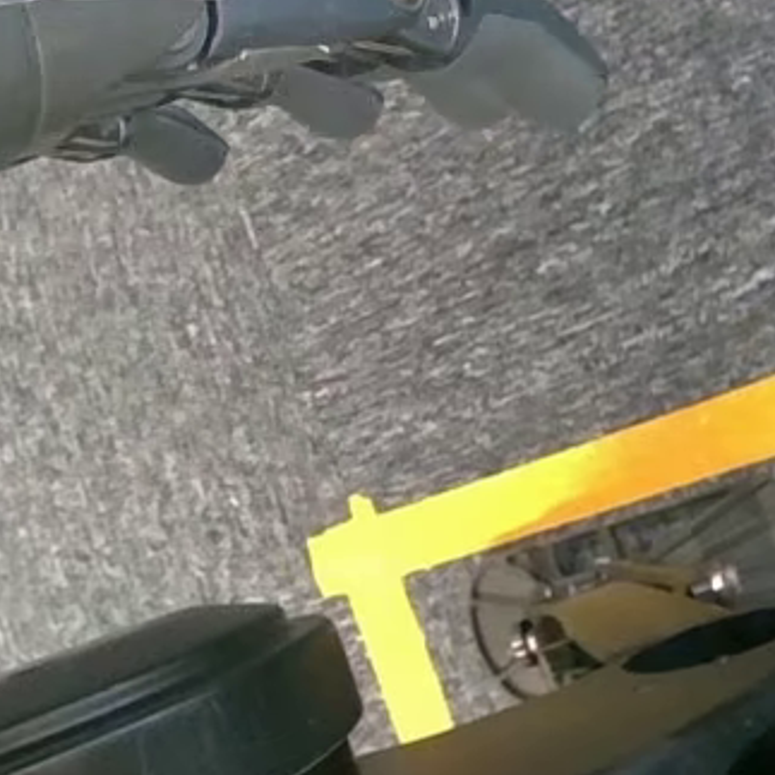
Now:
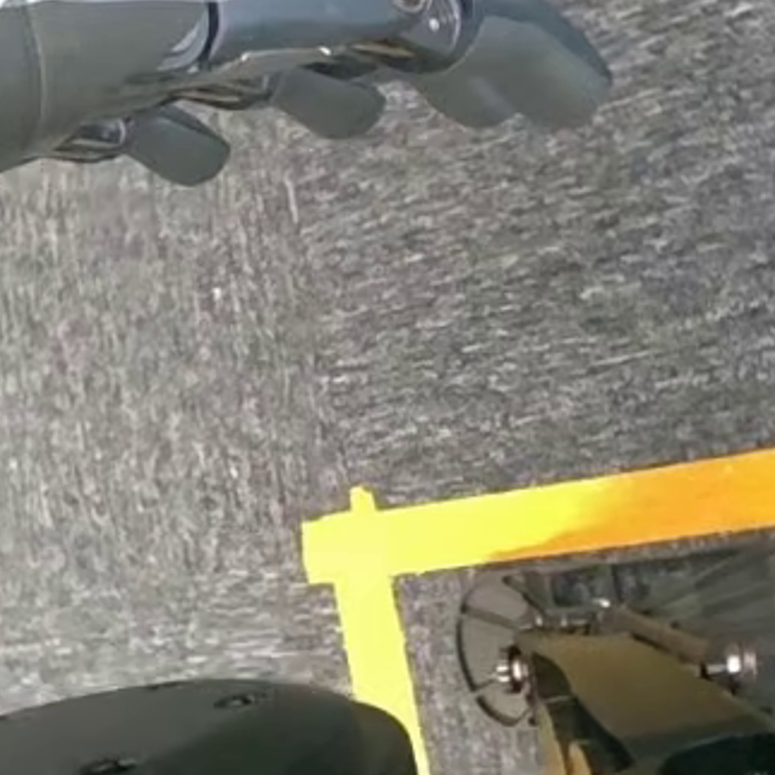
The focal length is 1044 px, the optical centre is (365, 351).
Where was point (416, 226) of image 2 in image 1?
[371, 232]
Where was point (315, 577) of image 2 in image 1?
[328, 590]
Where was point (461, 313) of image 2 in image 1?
[427, 308]
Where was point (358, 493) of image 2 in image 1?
[357, 500]
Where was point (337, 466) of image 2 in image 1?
[332, 478]
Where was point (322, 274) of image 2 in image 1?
[289, 294]
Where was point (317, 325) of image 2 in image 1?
[292, 344]
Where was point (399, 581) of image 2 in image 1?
[410, 580]
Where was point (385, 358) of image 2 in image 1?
[361, 365]
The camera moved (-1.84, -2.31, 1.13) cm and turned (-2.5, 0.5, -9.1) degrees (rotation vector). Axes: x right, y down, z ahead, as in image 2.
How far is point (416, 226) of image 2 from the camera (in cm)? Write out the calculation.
Same point in image 1: (371, 232)
Lens distortion: small
Corrected for the turn = (371, 232) rotated by (2.5, -0.5, 9.1) degrees = (384, 188)
Shift in y = 188 - 226 = -38 px
Pixels from centre = 188 - 351 = -163 px
Depth = (focal length * move down - pixels from centre * move ahead) / shift = (1044 * (-2.31) - (-163) * 1.13) / (-38) = (-2411.64 - (-184.19)) / (-38) = -2227.45 / (-38) = 58.6 cm
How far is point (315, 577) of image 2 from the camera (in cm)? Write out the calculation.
Same point in image 1: (328, 590)
Lens distortion: small
Corrected for the turn = (328, 590) rotated by (2.5, -0.5, 9.1) degrees = (286, 533)
Shift in y = 533 - 577 = -44 px
Pixels from centre = 533 - 351 = 182 px
Depth = (focal length * move down - pixels from centre * move ahead) / shift = (1044 * (-2.31) - 182 * 1.13) / (-44) = (-2411.64 - 205.66) / (-44) = -2617.3 / (-44) = 59.5 cm
